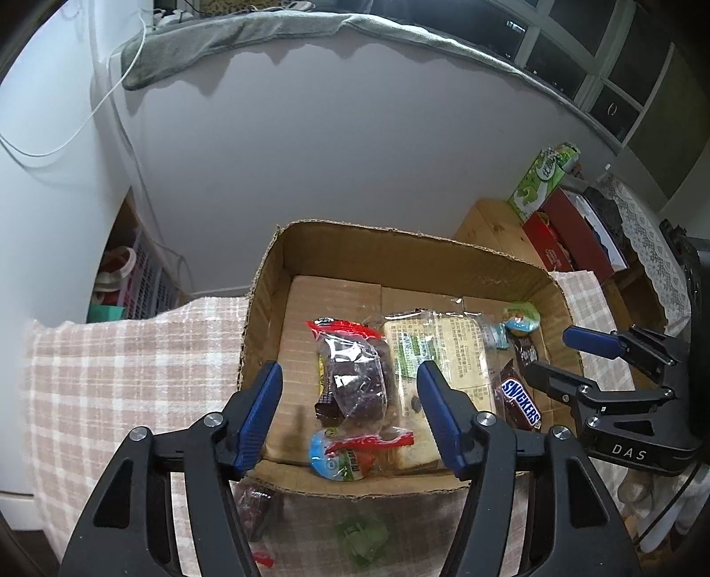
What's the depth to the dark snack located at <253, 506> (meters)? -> about 0.123 m
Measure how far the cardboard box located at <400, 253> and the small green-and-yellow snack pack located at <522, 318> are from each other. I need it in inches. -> about 5.4 in
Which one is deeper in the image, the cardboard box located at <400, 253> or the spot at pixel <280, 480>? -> the cardboard box located at <400, 253>
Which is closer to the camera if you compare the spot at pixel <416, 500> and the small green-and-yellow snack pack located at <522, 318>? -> the spot at pixel <416, 500>
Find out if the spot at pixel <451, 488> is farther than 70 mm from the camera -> yep
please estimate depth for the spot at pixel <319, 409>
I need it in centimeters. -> about 15.3 cm
